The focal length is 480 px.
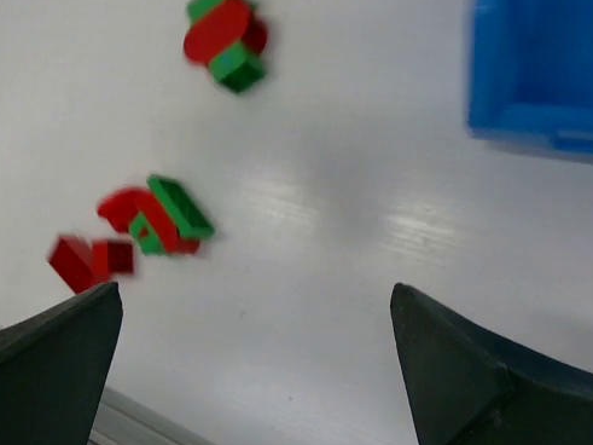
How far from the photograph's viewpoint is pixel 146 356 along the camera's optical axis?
0.41 meters

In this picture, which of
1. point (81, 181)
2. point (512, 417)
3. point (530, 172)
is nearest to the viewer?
point (512, 417)

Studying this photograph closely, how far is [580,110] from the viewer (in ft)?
0.77

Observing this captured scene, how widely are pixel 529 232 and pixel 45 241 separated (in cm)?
44.3

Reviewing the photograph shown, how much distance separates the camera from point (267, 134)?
374mm

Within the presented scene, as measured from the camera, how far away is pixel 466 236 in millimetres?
305

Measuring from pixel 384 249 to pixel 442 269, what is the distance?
0.131 feet

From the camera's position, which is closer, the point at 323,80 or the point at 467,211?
the point at 467,211

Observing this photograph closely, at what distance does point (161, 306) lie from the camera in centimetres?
40.5

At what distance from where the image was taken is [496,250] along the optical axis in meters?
0.30

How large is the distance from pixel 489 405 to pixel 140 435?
1.317 feet

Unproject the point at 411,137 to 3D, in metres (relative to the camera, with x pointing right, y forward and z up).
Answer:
(0.077, 0.326, 0.057)

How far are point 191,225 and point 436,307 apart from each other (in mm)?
273

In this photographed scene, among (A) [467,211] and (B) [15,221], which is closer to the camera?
(A) [467,211]

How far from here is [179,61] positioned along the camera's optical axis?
0.42 m

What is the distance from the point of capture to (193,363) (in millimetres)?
387

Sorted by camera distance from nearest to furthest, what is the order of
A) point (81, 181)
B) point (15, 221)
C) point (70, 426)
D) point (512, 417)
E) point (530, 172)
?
point (512, 417) < point (70, 426) < point (530, 172) < point (81, 181) < point (15, 221)

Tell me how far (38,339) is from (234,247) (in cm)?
28.4

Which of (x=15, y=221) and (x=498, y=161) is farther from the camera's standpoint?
(x=15, y=221)

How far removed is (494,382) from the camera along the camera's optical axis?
0.08 metres

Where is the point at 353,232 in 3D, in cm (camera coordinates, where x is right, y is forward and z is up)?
(4.0, 33.7, -0.7)

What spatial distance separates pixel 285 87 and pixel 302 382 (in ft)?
0.73

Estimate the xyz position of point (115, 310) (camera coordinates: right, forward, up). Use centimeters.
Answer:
(-5.5, 14.0, -2.7)
